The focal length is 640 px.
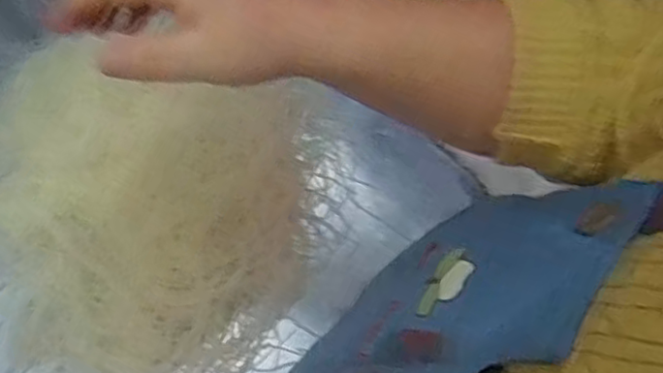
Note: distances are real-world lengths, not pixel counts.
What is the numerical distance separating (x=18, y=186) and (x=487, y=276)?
42.6 cm

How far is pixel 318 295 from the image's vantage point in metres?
0.594

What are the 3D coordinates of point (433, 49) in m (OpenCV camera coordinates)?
(0.051, -0.071, 0.334)

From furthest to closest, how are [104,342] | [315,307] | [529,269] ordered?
1. [315,307]
2. [104,342]
3. [529,269]

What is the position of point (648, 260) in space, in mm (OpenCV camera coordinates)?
(97, 21, 221)

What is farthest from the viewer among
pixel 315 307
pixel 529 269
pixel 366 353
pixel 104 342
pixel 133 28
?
pixel 315 307

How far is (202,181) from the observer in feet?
1.780

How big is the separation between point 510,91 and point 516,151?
0.040 metres

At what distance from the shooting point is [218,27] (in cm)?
29.1

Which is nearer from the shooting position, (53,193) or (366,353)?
(366,353)

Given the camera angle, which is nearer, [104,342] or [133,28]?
[133,28]

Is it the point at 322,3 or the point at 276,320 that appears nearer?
the point at 322,3

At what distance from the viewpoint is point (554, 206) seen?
0.287 meters

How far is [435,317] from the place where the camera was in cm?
28.4

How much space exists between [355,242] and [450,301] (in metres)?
0.334

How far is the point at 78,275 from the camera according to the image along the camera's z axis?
529 mm

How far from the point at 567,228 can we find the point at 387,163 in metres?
0.389

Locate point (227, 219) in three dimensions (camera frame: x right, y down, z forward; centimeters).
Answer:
(-9.1, 2.7, 54.1)

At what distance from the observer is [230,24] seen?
0.968ft

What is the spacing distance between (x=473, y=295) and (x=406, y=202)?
363mm

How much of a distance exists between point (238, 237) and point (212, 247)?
0.024 metres

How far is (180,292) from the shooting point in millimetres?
521

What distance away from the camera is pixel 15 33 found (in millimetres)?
637
